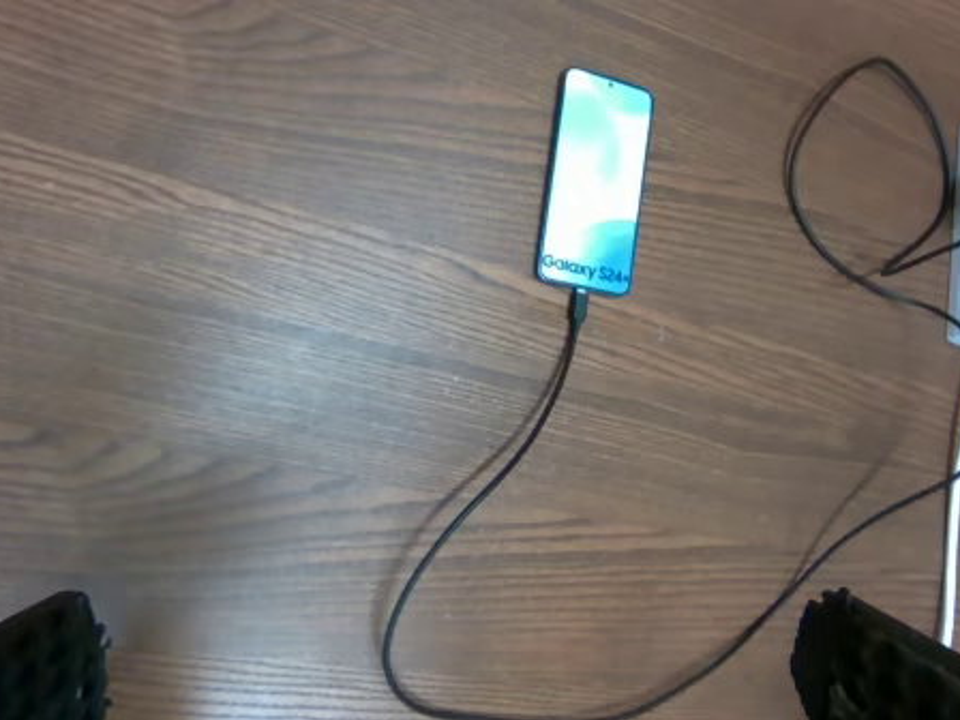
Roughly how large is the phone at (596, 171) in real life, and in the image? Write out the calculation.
True span ≈ 15.4 cm
Edges: (582, 289), (608, 78)
Span in pixels = √((608 - 582)² + (289 - 78)²) = 213 px
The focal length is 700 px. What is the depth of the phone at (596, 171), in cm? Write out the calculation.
Depth = focal length · true span / span in pixels = 700 · 15.4 / 213 = 50.6 cm
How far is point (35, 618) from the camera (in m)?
0.08
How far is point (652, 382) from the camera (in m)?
0.53
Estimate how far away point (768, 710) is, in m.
0.56
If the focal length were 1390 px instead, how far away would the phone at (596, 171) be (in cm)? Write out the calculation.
Depth = focal length · true span / span in pixels = 1390 · 15.4 / 213 = 100.5 cm
